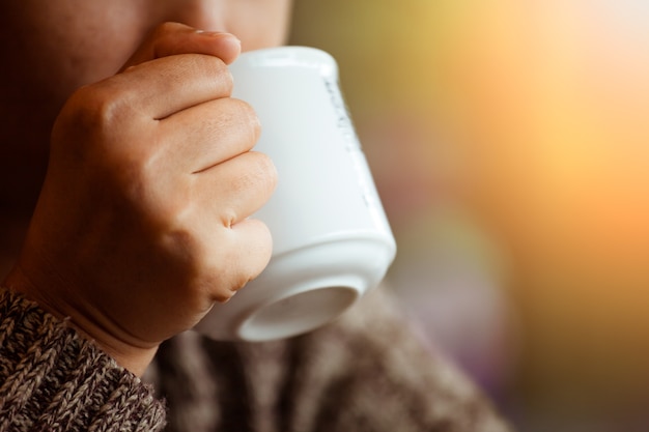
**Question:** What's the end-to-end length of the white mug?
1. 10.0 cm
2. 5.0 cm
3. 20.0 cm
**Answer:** 1

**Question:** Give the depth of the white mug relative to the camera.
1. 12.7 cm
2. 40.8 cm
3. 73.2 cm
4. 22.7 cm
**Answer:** 2

